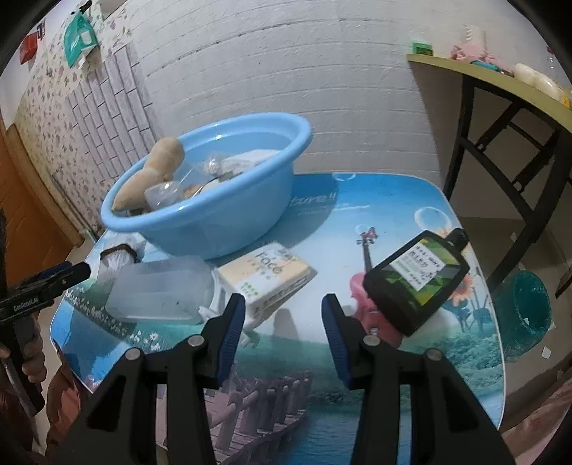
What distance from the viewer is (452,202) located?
0.74 m

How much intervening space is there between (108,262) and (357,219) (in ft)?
1.05

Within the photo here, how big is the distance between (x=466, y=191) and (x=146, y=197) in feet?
3.51

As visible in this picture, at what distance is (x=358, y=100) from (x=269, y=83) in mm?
282

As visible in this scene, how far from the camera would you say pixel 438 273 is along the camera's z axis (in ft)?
0.47

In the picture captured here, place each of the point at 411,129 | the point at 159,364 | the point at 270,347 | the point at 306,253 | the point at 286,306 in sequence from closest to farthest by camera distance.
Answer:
the point at 159,364, the point at 270,347, the point at 286,306, the point at 306,253, the point at 411,129

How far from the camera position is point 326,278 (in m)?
0.19

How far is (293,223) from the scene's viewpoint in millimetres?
247

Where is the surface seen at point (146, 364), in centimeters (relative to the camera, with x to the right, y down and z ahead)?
(-5.2, 4.7, 6.2)

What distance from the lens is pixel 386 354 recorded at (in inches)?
2.62

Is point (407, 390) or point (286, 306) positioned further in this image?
point (286, 306)

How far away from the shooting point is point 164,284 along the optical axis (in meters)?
0.18

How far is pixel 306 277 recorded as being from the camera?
181 mm

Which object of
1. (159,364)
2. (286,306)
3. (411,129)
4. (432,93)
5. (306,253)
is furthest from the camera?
(411,129)

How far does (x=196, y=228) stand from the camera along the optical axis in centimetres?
17.0

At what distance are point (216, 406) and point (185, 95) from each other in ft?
2.78

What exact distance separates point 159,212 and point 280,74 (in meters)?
0.64

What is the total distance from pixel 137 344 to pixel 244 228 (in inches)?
6.35

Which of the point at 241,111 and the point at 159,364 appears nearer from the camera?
the point at 159,364

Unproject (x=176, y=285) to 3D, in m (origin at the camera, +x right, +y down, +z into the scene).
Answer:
(-0.094, 0.039, 0.173)

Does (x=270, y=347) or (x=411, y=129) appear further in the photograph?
(x=411, y=129)

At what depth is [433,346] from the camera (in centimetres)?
12.4

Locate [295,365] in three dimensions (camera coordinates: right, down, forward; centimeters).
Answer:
(0.8, 8.9, 14.0)
